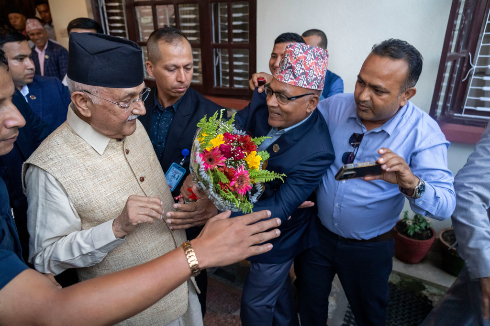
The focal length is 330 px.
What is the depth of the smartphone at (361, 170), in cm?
94.0
